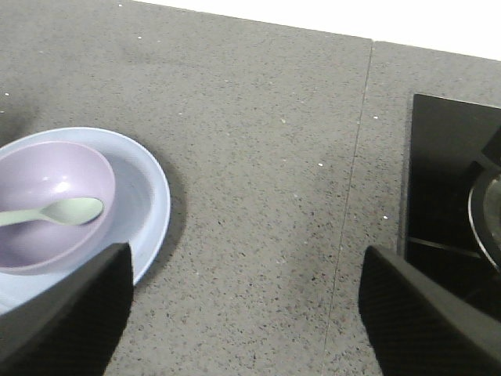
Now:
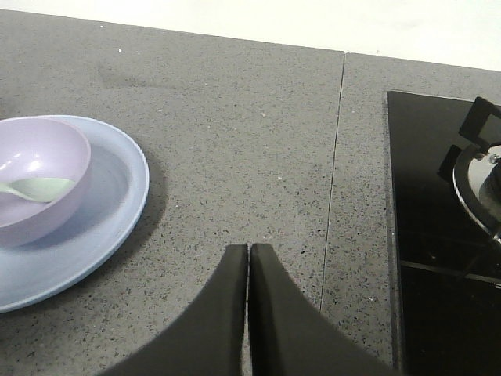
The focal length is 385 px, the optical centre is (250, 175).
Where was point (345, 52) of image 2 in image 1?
[374, 41]
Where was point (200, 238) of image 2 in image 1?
[218, 260]
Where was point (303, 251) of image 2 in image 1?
[314, 279]
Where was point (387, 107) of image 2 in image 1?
[412, 113]
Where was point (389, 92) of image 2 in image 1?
[415, 95]
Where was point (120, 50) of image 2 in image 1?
[139, 37]
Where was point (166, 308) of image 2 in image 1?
[186, 333]
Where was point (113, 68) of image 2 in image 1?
[134, 60]
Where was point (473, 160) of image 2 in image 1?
[494, 181]
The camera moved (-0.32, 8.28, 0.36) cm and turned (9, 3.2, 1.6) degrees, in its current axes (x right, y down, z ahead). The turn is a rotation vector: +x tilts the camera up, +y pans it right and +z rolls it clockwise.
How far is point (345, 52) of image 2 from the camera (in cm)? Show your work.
In image 1: (374, 41)
Lens distortion: small
Corrected for the turn = (374, 41) rotated by (-9, -3.2, -1.6) degrees = (343, 104)
Shift in y = 104 - 52 = 52 px
Pixels from centre = 104 - 175 = -71 px
Depth = (focal length * move down - pixels from centre * move ahead) / shift = (385 * 8.28 - (-71) * 0.36) / 52 = (3187.8 - (-25.56)) / 52 = 3213.36 / 52 = 61.8 cm
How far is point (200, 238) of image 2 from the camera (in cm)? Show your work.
In image 1: (218, 260)
Lens distortion: small
Corrected for the turn = (218, 260) rotated by (-9, -3.2, -1.6) degrees = (197, 328)
Shift in y = 328 - 238 = 90 px
Pixels from centre = 328 - 175 = 153 px
Depth = (focal length * move down - pixels from centre * move ahead) / shift = (385 * 8.28 - 153 * 0.36) / 90 = (3187.8 - 55.08) / 90 = 3132.72 / 90 = 34.8 cm
